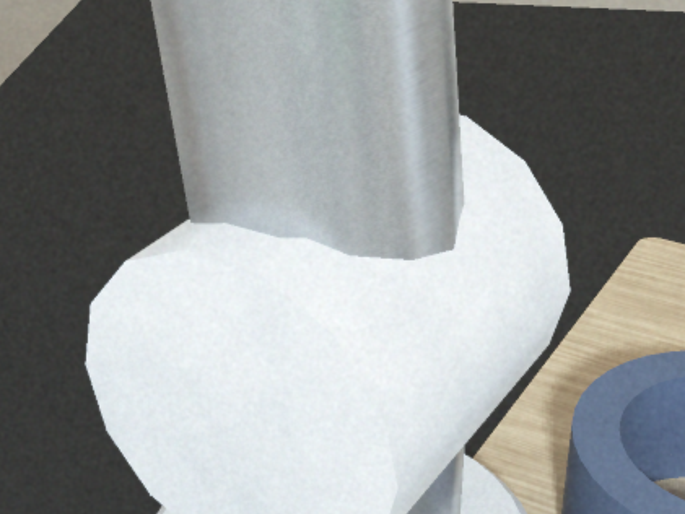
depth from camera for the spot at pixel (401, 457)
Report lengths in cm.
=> 29.6 centimetres
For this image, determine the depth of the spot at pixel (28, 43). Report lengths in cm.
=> 282.2 centimetres
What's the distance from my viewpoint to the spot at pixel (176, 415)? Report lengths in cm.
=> 32.9 centimetres
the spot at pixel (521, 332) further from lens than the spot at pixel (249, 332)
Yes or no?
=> Yes
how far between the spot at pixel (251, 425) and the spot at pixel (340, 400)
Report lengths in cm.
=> 3.2 centimetres
